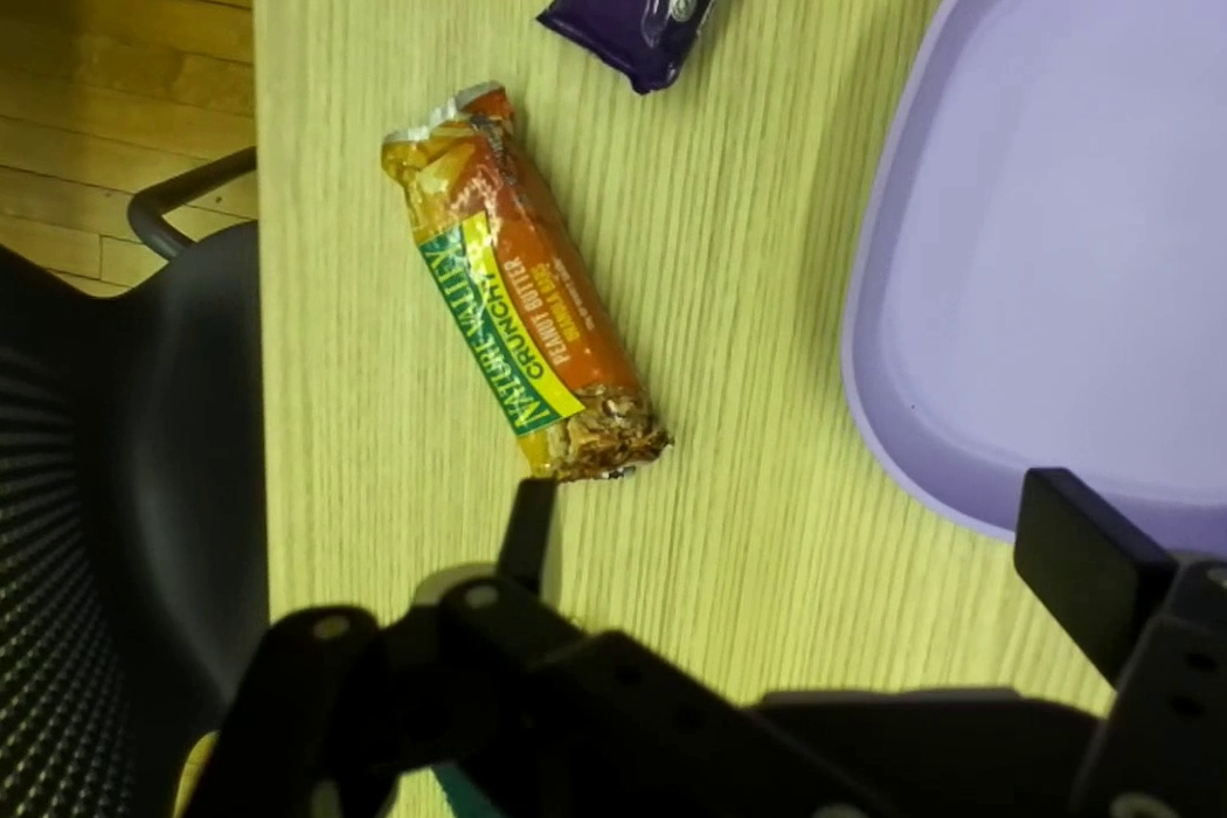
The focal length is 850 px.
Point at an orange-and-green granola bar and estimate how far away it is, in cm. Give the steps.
Pixel: (540, 305)
Edge pixels: (434, 111), (608, 478)
Apparent span = √((608 − 434)² + (478 − 111)²) = 406 px
Real span ≈ 12.1 cm
Distance from the camera = focal length × real span / apparent span = 850 × 12.1 / 406 = 25.3 cm
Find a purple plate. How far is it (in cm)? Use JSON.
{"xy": [1067, 233], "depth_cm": 25.3}
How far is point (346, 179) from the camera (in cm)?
27.6
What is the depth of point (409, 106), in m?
0.268
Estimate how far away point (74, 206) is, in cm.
107.3
